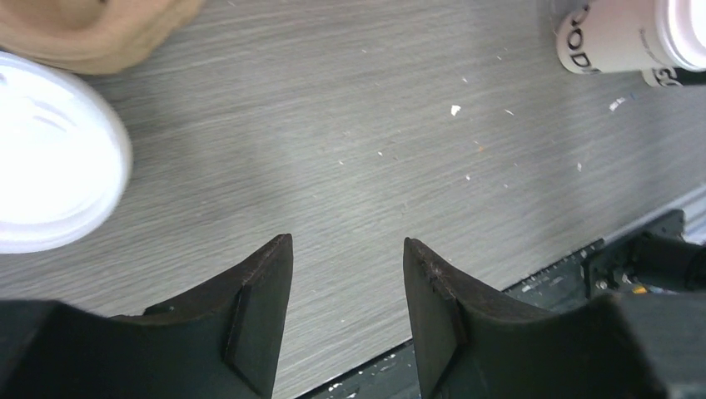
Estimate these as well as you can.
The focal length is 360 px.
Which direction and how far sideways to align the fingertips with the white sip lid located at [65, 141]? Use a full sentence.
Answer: The TCP must translate sideways to align with the white sip lid located at [65, 141], by 14.1 centimeters to the left.
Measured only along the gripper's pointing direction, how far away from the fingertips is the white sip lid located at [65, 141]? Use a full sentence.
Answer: Ignoring sideways offset, the white sip lid located at [65, 141] is ahead of the fingertips along the approach axis by 5.5 centimeters.
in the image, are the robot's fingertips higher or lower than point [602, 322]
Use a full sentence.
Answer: The robot's fingertips are higher in the image.
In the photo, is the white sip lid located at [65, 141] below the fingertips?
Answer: No.
